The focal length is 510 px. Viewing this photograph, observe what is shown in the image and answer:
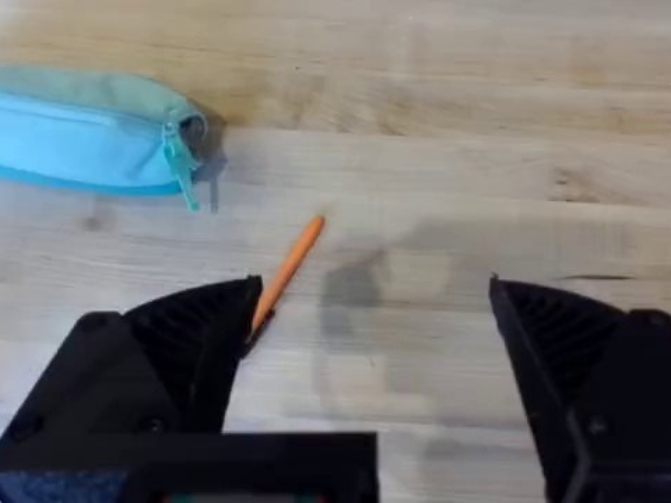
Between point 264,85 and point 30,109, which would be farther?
point 264,85

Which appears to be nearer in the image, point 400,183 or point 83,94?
point 83,94

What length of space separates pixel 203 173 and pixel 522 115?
0.26 metres

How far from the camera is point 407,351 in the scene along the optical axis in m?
0.40

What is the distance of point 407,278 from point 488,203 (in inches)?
3.44

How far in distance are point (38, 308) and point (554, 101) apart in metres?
0.44

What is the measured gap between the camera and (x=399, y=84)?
40.5cm

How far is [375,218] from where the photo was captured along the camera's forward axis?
404 mm

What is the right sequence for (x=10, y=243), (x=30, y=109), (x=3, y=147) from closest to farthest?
(x=30, y=109), (x=3, y=147), (x=10, y=243)

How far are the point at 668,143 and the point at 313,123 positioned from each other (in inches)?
11.05

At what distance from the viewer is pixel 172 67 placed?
1.388ft

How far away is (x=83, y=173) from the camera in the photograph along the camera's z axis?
15.30 inches

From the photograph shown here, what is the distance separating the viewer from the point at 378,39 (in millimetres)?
408

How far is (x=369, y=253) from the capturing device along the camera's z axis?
1.324ft

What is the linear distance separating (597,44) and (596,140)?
78mm

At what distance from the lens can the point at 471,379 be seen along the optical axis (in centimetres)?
39.3

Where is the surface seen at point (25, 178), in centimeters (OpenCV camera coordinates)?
(-24.0, -5.7, 41.5)

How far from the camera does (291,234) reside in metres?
0.41

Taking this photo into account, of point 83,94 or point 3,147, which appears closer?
point 83,94

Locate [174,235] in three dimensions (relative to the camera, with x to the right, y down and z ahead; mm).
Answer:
(-128, -13, 418)

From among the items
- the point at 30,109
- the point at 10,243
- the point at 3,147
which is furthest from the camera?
the point at 10,243

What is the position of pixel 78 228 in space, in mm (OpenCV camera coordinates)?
(-205, -19, 426)

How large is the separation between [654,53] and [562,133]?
97 mm
